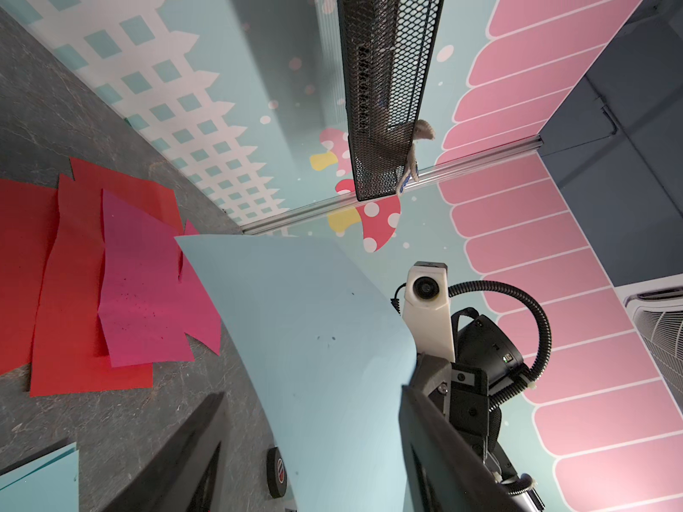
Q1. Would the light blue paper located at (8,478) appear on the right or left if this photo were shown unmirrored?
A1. Left

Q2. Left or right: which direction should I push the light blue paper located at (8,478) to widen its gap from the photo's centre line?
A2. Left

